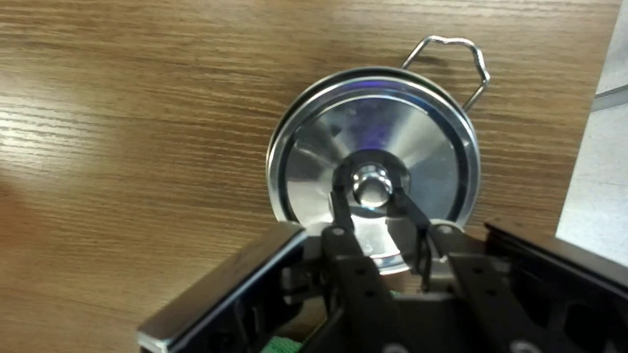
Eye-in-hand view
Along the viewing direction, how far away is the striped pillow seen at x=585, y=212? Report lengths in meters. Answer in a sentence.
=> There isn't a striped pillow in this view.
